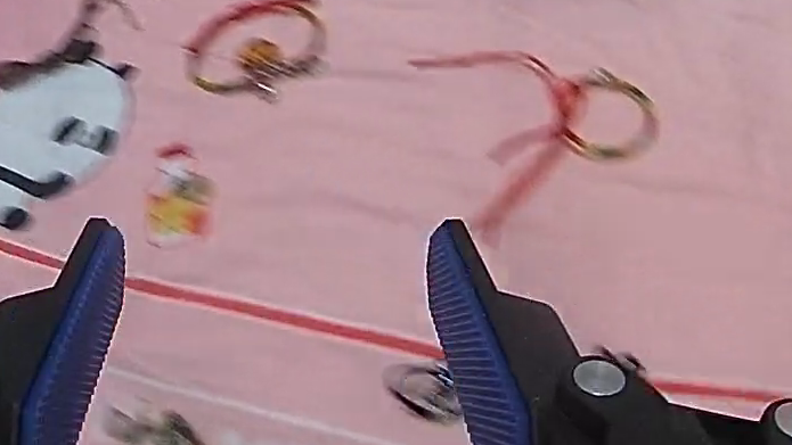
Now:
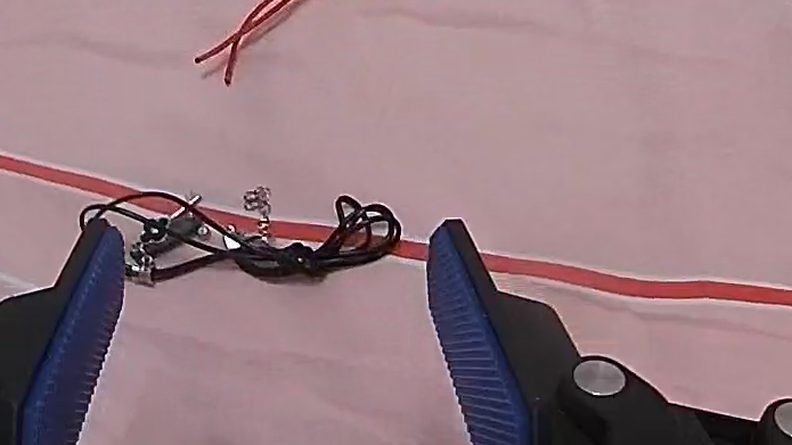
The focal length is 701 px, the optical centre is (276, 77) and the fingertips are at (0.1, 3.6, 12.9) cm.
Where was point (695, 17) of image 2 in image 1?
out of view
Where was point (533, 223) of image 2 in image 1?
[725, 356]
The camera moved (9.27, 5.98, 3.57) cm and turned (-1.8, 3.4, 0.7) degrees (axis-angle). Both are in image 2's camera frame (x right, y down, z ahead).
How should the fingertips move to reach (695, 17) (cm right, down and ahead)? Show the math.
Same point in image 1: out of view, so can't triangulate
Estimated depth ~ 24.7 cm
Right of the camera ~ 17.0 cm
Down from the camera ~ -2.4 cm
Offset = (right, down, depth) - fingertips = (17.0, -2.4, 24.7) - (0.1, 3.6, 12.9) = (16.9, -6.0, 11.8) cm
If I closed now, would that point be between the fingertips? no
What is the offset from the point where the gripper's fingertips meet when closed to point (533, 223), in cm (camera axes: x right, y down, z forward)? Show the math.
Same point in image 1: (725, 356)
Lens distortion: too large to triangulate
Estimated depth ~ 20.7 cm
Right of the camera ~ 8.1 cm
Down from the camera ~ 4.6 cm
Offset = (right, down, depth) - fingertips = (8.1, 4.6, 20.7) - (0.1, 3.6, 12.9) = (8.0, 1.0, 7.8) cm
If I closed now, would that point be between the fingertips? no
